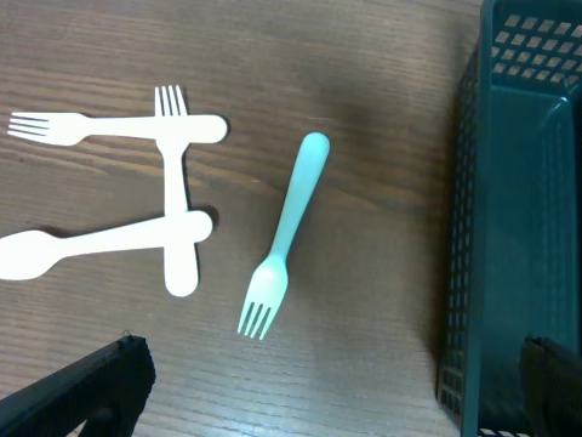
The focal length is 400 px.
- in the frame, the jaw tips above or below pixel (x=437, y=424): above
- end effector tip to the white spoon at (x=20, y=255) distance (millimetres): 277
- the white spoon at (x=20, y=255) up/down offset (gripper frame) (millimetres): down by 69
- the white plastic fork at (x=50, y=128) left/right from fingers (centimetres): left by 22
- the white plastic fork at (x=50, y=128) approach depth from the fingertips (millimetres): 229
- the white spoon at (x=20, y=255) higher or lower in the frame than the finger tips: higher
